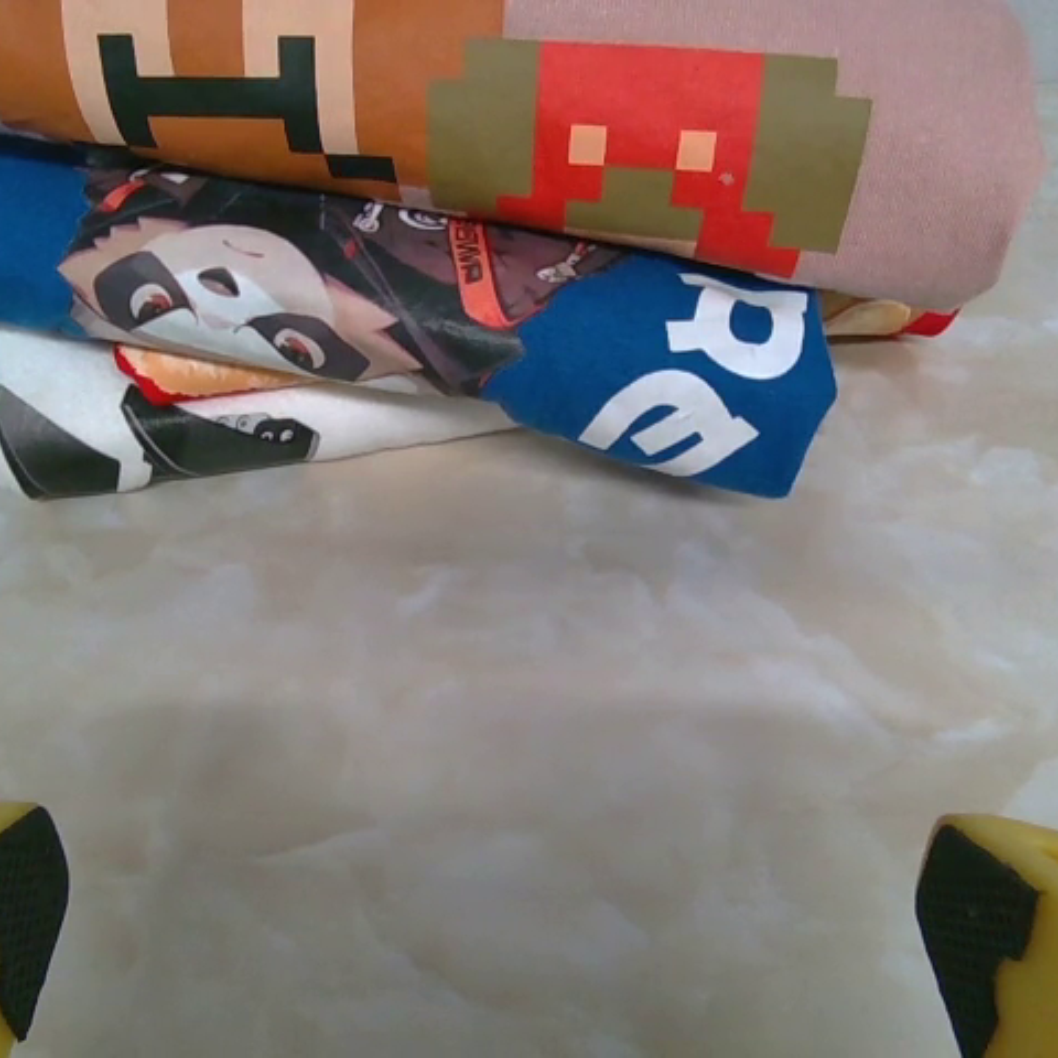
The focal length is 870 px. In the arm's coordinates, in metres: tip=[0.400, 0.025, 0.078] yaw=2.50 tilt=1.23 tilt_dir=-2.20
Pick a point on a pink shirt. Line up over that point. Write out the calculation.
Pink shirt: at (717, 133)
Spot straight below the gripper: (490, 1029)
Error right in the image ≈ 0.043 m
Error up in the image ≈ 0.128 m
Image right, in the arm's axes = (cos(yaw), sin(yaw)) = (cos(2.50), sin(2.50)) = (-0.801, 0.598)
Image up, in the arm's axes = (-sin(yaw), cos(yaw)) = (-0.598, -0.801)
Move = error right * image right + error up * image up = 0.043 * (-0.801, 0.598) + 0.128 * (-0.598, -0.801) = (-0.111, -0.077) m
Target = tip + move = (0.400, 0.025) + (-0.111, -0.077) = (0.289, -0.052) m
Distance to move = sqrt((-0.111)^2 + (-0.077)^2) = 0.135 m
Lined up before moving (within 0.02 m)? 0.135 >= 0.02, so no
